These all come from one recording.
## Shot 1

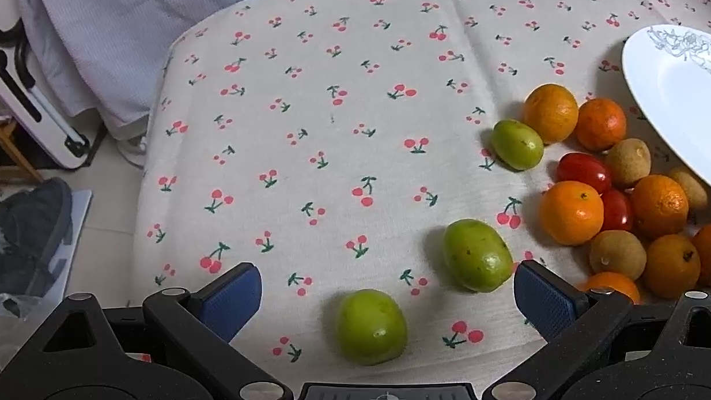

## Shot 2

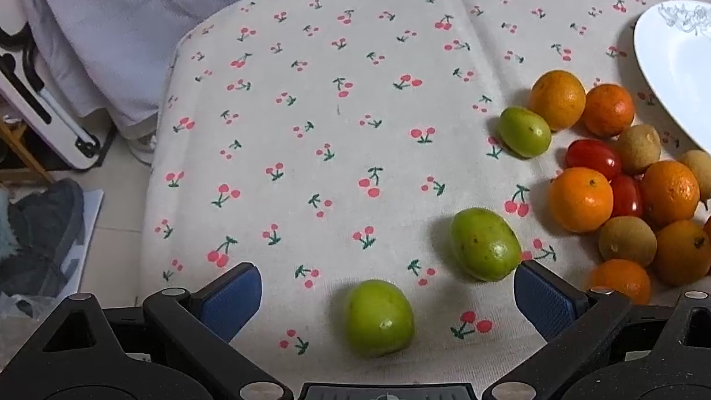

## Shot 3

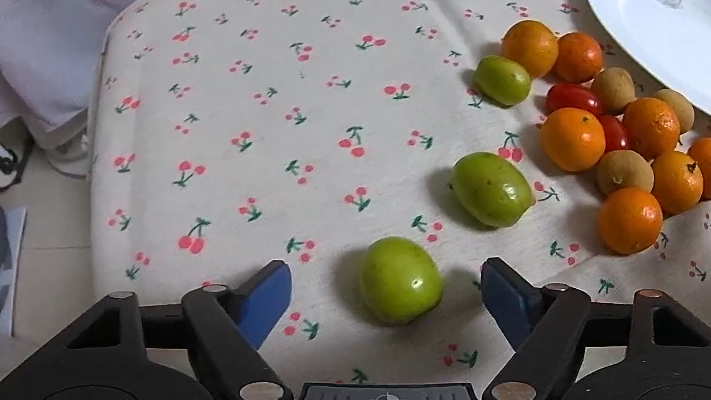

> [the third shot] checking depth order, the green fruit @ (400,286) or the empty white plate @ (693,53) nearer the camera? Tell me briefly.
The green fruit, I think.
